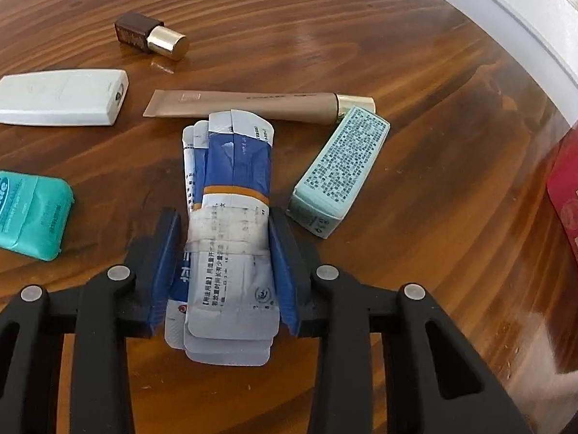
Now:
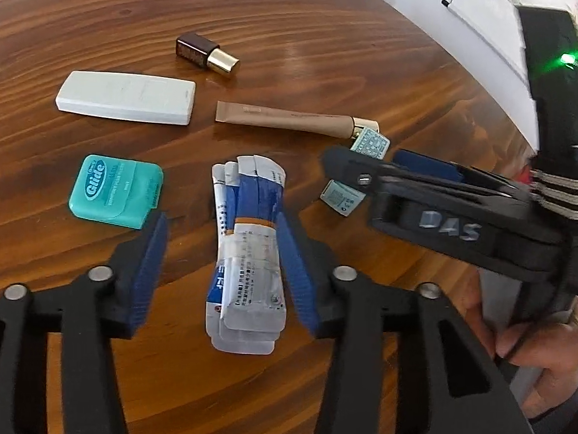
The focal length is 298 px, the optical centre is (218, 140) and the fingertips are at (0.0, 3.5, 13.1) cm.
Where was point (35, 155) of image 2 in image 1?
out of view
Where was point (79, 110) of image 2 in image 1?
[3, 119]
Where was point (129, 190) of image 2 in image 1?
[26, 213]
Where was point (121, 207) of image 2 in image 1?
[17, 234]
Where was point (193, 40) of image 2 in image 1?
[131, 21]
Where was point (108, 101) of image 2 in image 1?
[29, 105]
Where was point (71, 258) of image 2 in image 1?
out of view
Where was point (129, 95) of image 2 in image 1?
[48, 97]
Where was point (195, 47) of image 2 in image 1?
[132, 29]
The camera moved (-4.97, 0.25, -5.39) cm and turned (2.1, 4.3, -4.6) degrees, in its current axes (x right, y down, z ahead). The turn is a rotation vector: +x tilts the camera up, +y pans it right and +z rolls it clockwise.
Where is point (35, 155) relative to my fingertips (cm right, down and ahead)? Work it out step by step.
Same point in image 1: out of view, so can't triangulate
Estimated depth ≈ 18.2 cm
Right of the camera ≈ -13.0 cm
Down from the camera ≈ 1.1 cm
Offset = (right, down, depth) - fingertips = (-13.0, 1.1, 18.2) - (0.0, 3.5, 13.1) = (-13.0, -2.4, 5.1) cm
Would the fingertips close on that exact spot? no
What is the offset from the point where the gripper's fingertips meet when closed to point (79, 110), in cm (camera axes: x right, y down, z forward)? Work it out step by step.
Same point in image 1: (3, 119)
Lens distortion: too large to triangulate
Estimated depth ≈ 20.3 cm
Right of the camera ≈ -10.4 cm
Down from the camera ≈ -2.2 cm
Offset = (right, down, depth) - fingertips = (-10.4, -2.2, 20.3) - (0.0, 3.5, 13.1) = (-10.4, -5.7, 7.2) cm
Would the fingertips close on that exact spot? no
